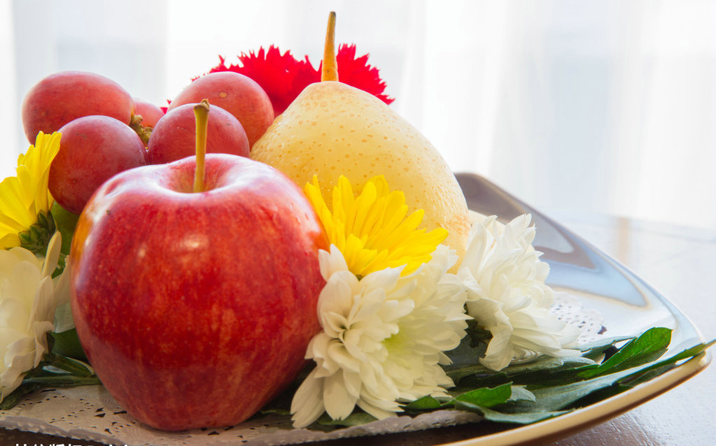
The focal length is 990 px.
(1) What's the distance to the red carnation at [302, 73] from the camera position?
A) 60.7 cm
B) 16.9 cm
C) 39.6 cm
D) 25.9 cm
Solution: C) 39.6 cm
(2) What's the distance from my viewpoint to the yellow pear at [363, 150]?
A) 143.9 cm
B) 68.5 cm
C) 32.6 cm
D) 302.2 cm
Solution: C) 32.6 cm
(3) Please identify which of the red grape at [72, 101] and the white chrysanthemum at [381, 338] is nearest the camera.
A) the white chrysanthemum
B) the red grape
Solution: A) the white chrysanthemum
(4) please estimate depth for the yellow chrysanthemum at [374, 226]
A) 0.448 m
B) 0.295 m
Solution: B) 0.295 m
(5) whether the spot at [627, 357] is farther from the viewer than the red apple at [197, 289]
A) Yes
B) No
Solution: A) Yes
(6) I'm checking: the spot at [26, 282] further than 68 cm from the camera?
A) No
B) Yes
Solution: A) No
